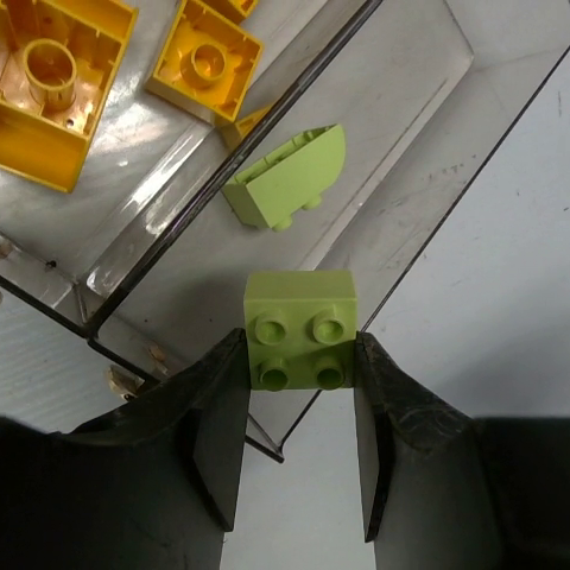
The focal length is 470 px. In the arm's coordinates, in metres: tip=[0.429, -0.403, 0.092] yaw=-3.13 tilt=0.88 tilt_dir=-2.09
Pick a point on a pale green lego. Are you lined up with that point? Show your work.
Pale green lego: at (301, 314)
Where the gripper would land, going straight down: (303, 341)
Offset right in the picture ≈ -0.010 m
Offset up in the picture ≈ 0.013 m
Picture right, in the arm's axes = (cos(yaw), sin(yaw)) = (cos(-3.13), sin(-3.13)) = (-1.000, -0.012)
Picture up, in the arm's axes = (-sin(yaw), cos(yaw)) = (0.012, -1.000)
Move = offset right × picture right + offset up × picture up = -0.010 × (-1.000, -0.012) + 0.013 × (0.012, -1.000) = (0.010, -0.013) m
Target = tip + move = (0.429, -0.403) + (0.010, -0.013) = (0.439, -0.416) m
Distance to move = √(0.010² + (-0.013)²) = 0.016 m
Lined up (within 0.02 m)? 0.016 < 0.02, so yes
